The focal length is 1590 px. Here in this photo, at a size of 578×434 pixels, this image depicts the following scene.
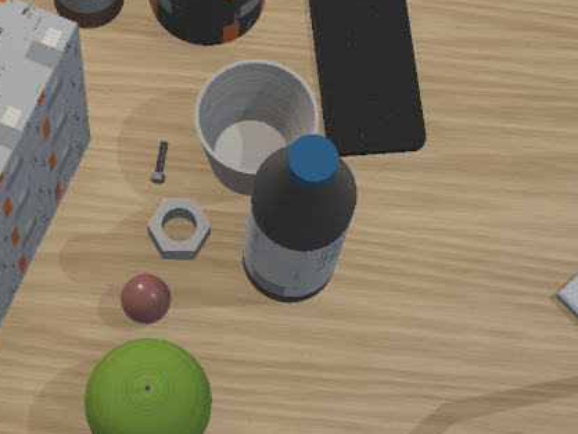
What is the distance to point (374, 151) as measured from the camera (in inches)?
45.24

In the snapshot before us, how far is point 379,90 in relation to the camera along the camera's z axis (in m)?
1.163

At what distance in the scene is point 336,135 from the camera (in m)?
1.149

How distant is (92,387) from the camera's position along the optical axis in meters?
1.025

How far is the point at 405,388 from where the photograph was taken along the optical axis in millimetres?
1101

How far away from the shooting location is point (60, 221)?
112.1 cm

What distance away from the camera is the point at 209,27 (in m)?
1.138

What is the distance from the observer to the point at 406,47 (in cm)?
117.6

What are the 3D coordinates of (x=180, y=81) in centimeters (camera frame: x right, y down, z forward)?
(-7.9, -10.0, 116.3)

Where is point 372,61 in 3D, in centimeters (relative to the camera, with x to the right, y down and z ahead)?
(6.1, -11.4, 117.0)

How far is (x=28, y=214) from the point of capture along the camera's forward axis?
3.408ft

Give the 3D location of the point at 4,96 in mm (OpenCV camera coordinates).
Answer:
(-170, -72, 942)
